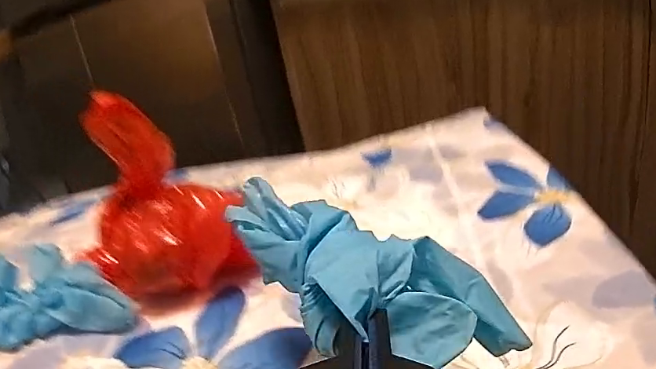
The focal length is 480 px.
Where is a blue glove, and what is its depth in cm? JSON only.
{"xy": [344, 272], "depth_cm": 12.5}
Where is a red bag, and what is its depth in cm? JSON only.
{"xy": [165, 237], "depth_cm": 21.3}
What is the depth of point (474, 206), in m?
0.301
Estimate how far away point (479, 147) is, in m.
0.376
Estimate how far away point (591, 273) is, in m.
0.229
